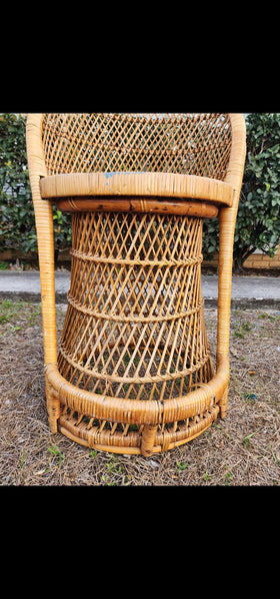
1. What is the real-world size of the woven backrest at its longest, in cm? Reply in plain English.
My estimate is 43.0 centimeters.
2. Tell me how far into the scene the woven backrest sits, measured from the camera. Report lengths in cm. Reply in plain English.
Close to 90.8 centimeters.
